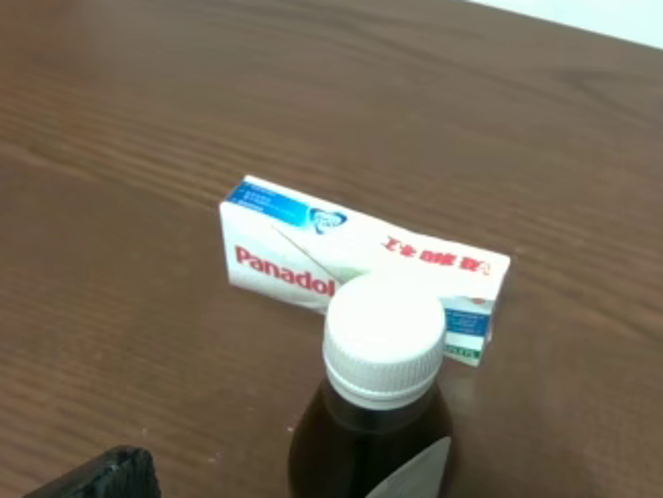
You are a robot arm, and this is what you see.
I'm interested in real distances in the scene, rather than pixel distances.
Between the spot at (227,107) and the spot at (284,299), how far is it? Round it. Don't use digits. eighteen centimetres
Tell me the distance from the viewpoint to the spot at (582,307). Round it. Don't use digits. thirty-two centimetres
Order the spot at (227,107) and the spot at (284,299) by distance to the camera: which is closest? the spot at (284,299)
Camera-to-spot at (390,423) range? Round it. Don't use digits. seventeen centimetres
